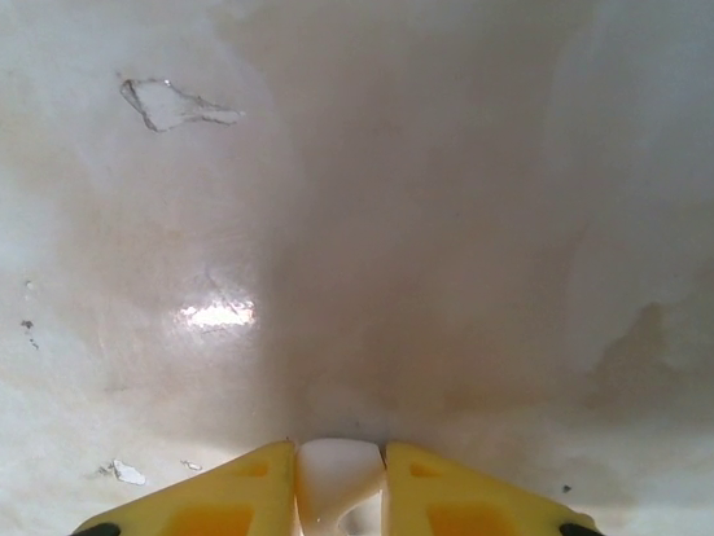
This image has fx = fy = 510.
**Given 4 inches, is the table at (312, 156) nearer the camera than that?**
Yes

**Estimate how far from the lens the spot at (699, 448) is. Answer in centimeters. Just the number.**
8.1

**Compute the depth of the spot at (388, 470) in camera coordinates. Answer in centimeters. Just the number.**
7.9

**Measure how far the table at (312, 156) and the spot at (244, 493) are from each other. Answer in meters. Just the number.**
0.048

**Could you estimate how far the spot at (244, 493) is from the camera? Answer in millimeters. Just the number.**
71

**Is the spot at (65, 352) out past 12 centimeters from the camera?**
No

